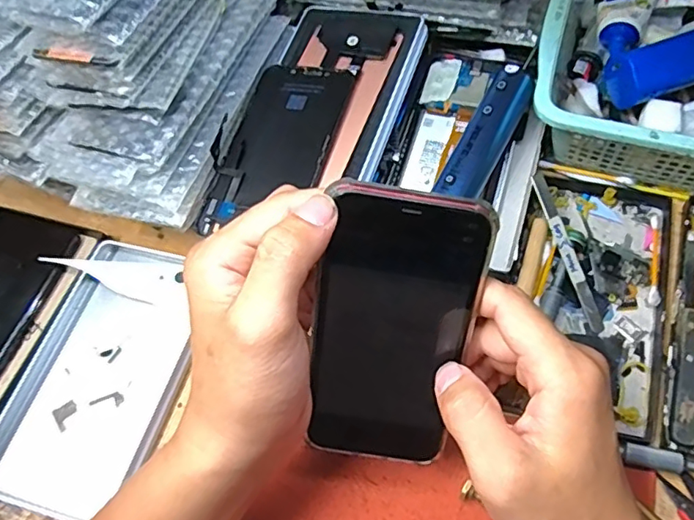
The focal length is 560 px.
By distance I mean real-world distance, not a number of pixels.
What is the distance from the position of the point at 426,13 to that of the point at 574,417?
1.053ft

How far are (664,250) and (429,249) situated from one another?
0.21 meters

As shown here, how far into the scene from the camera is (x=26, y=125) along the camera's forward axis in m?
0.40

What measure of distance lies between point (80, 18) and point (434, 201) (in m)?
0.23

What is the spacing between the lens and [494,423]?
225 millimetres

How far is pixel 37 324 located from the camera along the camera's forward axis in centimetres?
42.3

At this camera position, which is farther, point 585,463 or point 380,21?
point 380,21

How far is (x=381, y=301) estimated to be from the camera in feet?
0.85

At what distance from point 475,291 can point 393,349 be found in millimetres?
50

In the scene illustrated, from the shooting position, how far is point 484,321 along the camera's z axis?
0.888ft

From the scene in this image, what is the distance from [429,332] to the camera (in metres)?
0.26

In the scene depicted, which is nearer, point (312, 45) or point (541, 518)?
point (541, 518)

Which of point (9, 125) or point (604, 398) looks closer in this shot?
point (604, 398)

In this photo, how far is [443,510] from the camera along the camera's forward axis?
315 millimetres

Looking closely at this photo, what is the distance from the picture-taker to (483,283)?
0.25m

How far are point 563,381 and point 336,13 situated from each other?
0.34 meters

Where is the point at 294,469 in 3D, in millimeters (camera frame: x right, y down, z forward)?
(-31, 128, 339)

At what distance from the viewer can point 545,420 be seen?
0.23 metres

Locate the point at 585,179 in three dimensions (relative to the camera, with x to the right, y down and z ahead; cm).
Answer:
(17.4, -5.8, 39.0)

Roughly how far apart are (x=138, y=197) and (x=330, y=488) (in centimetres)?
21.8

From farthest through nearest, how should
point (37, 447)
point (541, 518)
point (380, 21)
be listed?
point (380, 21)
point (37, 447)
point (541, 518)

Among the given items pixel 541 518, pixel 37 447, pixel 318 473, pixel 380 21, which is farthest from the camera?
pixel 380 21

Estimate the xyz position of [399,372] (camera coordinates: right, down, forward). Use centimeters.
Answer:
(2.7, 5.6, 27.3)
